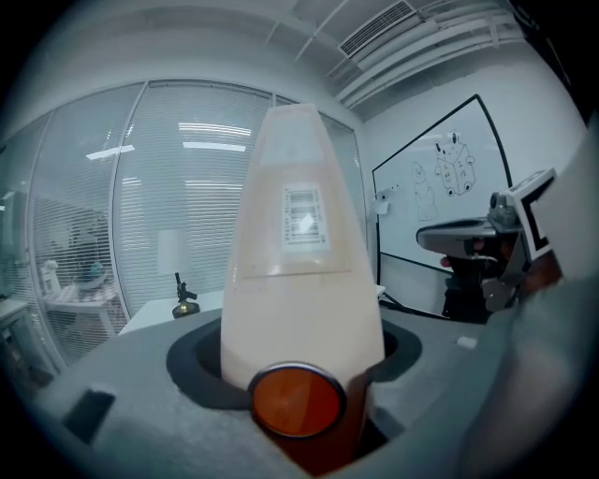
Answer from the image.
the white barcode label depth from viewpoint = 0.094 meters.
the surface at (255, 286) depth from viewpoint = 0.077 meters.
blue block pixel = No blue block in this image.
